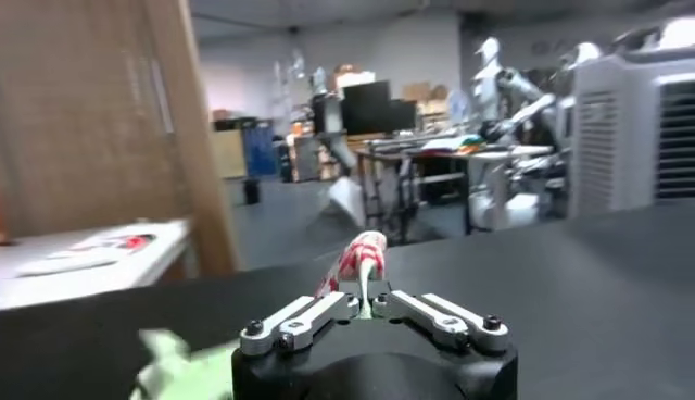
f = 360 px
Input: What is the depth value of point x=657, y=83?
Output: 103 centimetres.
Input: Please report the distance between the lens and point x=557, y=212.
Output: 299 centimetres.
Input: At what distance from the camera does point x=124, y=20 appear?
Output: 119 centimetres.
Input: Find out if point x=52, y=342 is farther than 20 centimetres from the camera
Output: Yep.
